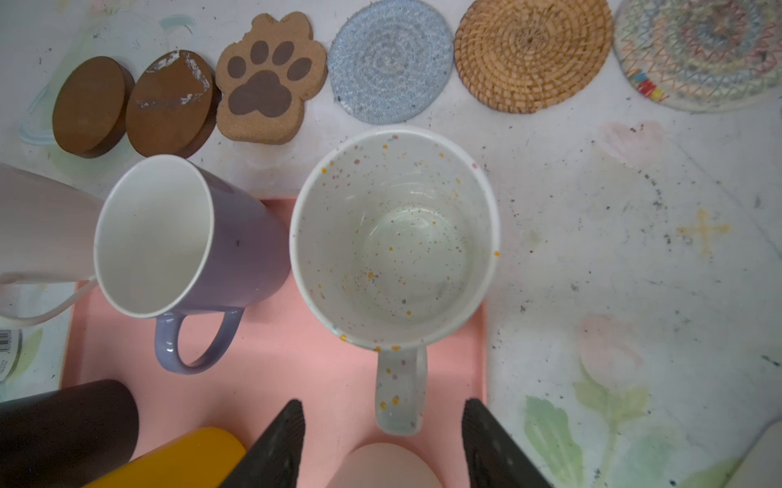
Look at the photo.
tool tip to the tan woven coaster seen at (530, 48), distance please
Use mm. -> I estimate 245mm.
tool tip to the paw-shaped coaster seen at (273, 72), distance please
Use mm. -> I estimate 277mm.
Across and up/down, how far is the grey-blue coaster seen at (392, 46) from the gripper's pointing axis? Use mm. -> Shift 5mm right and 131mm up.
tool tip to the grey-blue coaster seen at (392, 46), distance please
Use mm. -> I estimate 249mm.
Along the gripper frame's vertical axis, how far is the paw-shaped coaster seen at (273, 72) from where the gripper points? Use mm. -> Move 116mm up.
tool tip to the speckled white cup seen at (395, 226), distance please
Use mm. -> I estimate 128mm.
